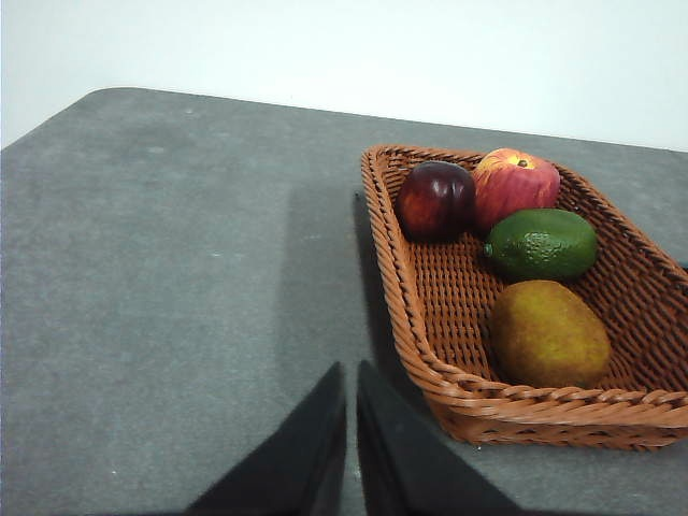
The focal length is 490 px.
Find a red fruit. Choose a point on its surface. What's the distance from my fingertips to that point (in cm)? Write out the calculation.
Where the fingertips would meet: pixel (356, 376), depth ≈ 12.3 cm
Red fruit: pixel (515, 186), depth ≈ 37.6 cm
Ahead = object depth - fingertip depth = 37.6 - 12.3 = 25.3 cm
Right of the fingertips ≈ 12.5 cm
Down from the fingertips ≈ -8.5 cm
Distance = √(ahead² + right² + down²) = √(25.3² + 12.5² + (-8.5)²) = 29.5 cm
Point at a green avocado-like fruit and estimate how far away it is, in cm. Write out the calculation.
Position in the image: (543, 243)
Opposite edges: (484, 245), (597, 245)
Apparent span = 597 - 484 = 113 px
Actual span ≈ 7.8 cm
Distance = focal length · actual span / apparent span = 490 · 7.8 / 113 = 33.8 cm
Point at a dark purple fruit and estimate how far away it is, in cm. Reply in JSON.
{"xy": [435, 200], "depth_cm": 37.1}
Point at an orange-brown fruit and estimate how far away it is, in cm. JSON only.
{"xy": [548, 334], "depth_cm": 25.7}
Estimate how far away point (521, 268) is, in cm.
34.7
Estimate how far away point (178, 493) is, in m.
0.213
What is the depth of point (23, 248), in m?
0.345
